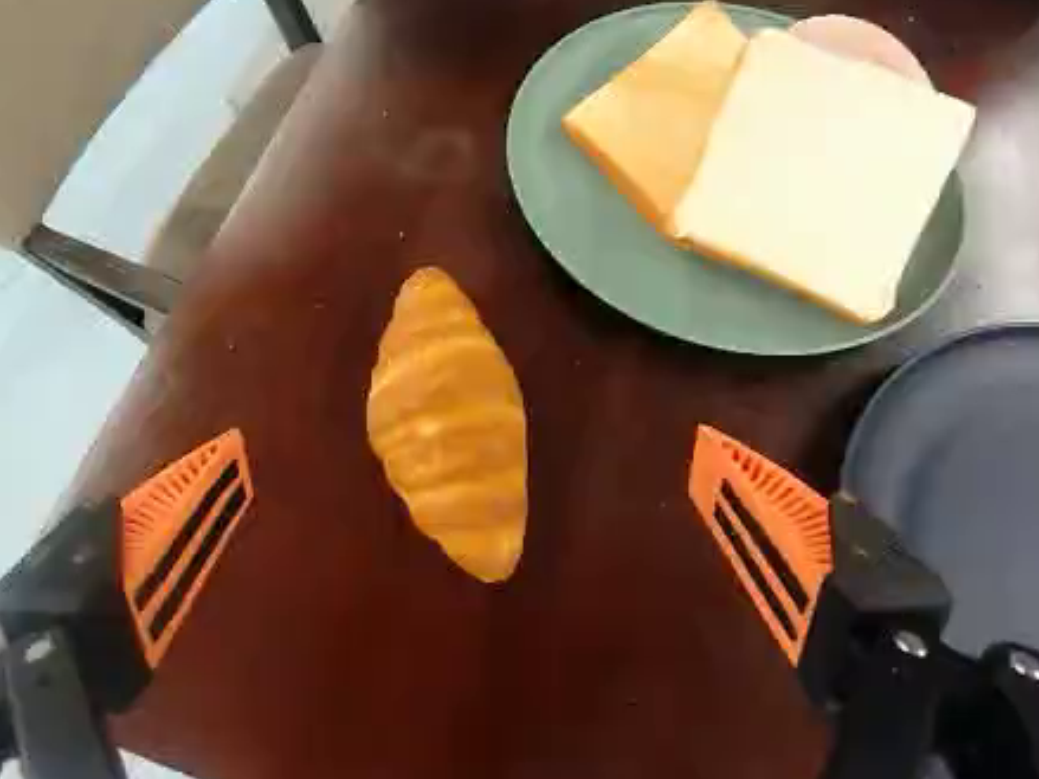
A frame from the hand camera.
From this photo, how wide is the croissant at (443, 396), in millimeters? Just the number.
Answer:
67
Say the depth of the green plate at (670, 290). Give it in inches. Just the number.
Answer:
11.7
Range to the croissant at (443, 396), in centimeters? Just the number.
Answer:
23.1
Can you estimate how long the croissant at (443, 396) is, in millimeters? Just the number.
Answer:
127
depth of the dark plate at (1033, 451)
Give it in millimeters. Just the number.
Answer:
259
